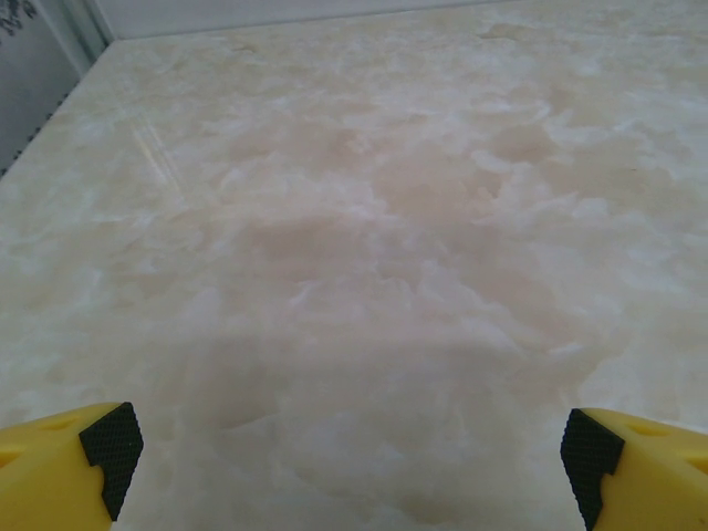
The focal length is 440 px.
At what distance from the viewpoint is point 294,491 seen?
6.18 inches

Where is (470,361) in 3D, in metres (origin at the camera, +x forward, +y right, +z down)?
(0.180, 0.051, 0.038)

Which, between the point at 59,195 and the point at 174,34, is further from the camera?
the point at 174,34

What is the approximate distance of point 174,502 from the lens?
0.523 ft

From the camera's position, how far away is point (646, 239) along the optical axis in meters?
0.21

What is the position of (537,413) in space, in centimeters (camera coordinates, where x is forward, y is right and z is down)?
(16.3, 7.2, 5.4)

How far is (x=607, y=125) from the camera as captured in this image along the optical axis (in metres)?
0.26

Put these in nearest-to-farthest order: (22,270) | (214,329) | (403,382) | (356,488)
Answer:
1. (356,488)
2. (403,382)
3. (214,329)
4. (22,270)

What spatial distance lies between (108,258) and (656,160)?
309mm

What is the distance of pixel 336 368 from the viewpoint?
185mm

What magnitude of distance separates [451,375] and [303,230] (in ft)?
0.36

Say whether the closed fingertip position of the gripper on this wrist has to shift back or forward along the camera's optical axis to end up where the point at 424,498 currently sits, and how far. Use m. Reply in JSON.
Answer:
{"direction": "forward", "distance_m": 0.057}

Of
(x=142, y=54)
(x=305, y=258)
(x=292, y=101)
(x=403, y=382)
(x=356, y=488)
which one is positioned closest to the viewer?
(x=356, y=488)

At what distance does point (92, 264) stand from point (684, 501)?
264 mm

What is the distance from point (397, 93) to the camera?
1.014ft

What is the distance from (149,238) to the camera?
0.25m

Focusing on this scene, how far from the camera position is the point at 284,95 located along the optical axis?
1.068 feet

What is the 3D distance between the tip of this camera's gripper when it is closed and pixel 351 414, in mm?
82

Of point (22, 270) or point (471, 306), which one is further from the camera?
point (22, 270)

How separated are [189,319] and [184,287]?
2.1 cm

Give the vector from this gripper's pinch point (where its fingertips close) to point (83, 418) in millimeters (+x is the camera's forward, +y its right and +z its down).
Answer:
(-12, -51, -6)

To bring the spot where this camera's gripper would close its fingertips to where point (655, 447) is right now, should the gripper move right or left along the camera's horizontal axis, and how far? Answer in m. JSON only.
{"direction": "right", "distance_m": 0.050}

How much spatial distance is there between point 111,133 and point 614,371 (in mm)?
351

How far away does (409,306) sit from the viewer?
0.654ft

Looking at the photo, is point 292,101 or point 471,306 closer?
point 471,306

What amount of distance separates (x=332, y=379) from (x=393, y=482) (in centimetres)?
4.6

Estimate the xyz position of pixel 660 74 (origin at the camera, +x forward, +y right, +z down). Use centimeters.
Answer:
(28.5, 20.8, -12.9)
